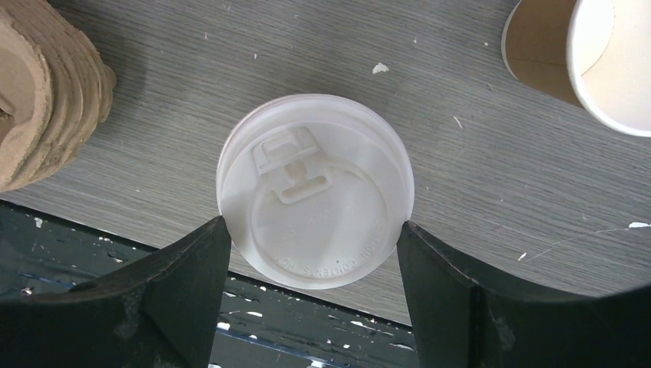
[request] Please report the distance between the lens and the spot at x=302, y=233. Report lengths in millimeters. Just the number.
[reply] 140
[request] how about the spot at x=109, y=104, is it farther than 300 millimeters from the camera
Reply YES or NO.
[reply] NO
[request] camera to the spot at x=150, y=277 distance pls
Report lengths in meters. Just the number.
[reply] 0.083
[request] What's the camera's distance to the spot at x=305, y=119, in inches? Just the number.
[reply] 4.9
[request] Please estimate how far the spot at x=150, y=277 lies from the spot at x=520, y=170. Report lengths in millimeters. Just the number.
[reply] 245
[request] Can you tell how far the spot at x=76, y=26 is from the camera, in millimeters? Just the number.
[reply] 219
